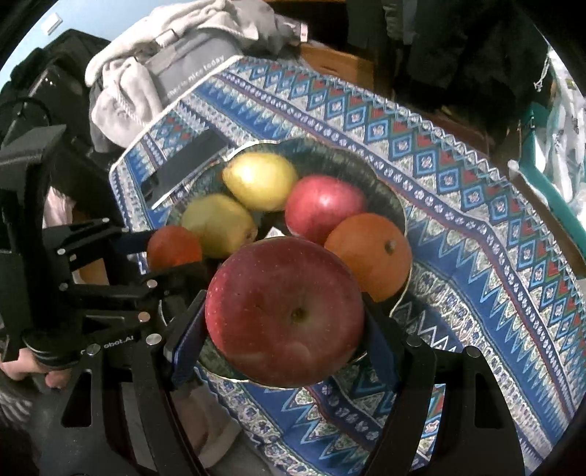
In the comparison between the big red apple located at (283,310) and the yellow pear located at (260,180), the closer to the camera is the big red apple.
Of the spot at pixel (337,350) and the spot at pixel (367,362), the one in front from the camera's view is the spot at pixel (337,350).
From the lens, the spot at pixel (425,154) is about 8.5 inches away.
Looking at the spot at pixel (457,146) and the spot at pixel (286,345), the one further back is the spot at pixel (457,146).
